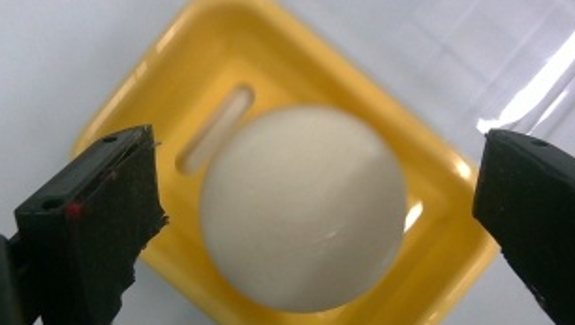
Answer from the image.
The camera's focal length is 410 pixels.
Along the camera's viewing axis, the lid seen at column 453, row 15 is 160 mm out.
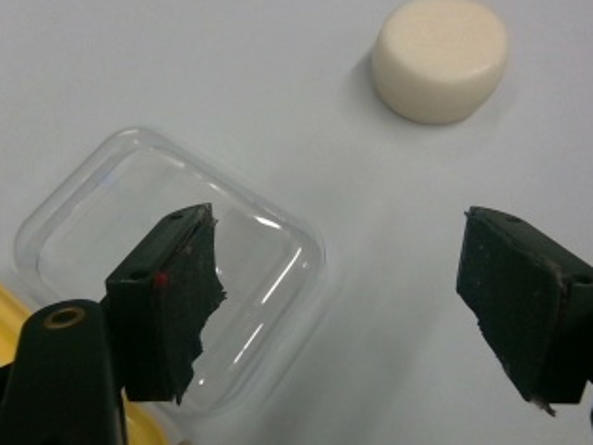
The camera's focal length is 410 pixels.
Along the camera's viewing axis, the round cream-white puck seen at column 440, row 57 is 195 mm out.
